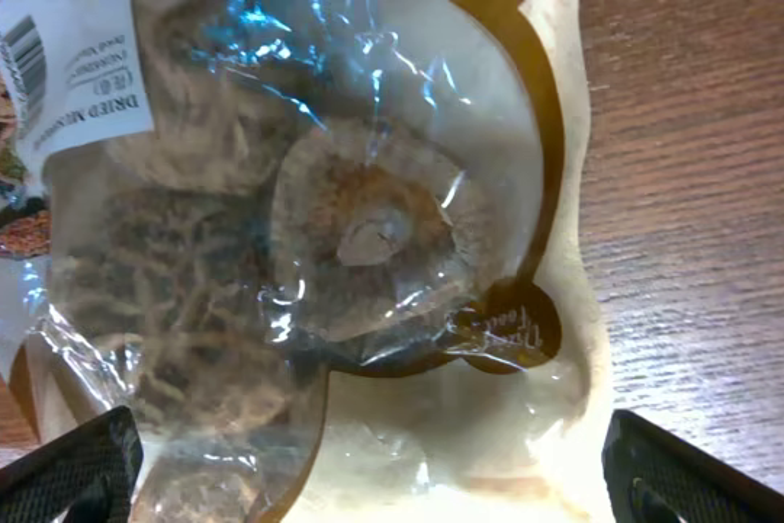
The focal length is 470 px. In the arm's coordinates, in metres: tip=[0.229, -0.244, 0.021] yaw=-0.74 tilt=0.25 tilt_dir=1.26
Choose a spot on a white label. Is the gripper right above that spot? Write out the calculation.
White label: pixel (60, 41)
Spot straight below the gripper: (373, 428)
Gap right in the image ~ -0.063 m
Gap up in the image ~ 0.076 m
Image right, in the arm's axes = (cos(yaw), sin(yaw)) = (cos(-0.74), sin(-0.74)) = (0.738, -0.674)
Image up, in the arm's axes = (-sin(yaw), cos(yaw)) = (0.674, 0.738)
Move = gap right * image right + gap up * image up = -0.063 * (0.738, -0.674) + 0.076 * (0.674, 0.738) = (0.005, 0.099) m
New position = tip + move = (0.229, -0.244) + (0.005, 0.099) = (0.234, -0.145) m
Distance to move = sqrt(0.005**2 + 0.099**2) = 0.099 m
Lined up (within 0.02 m)? 0.099 >= 0.02, so no
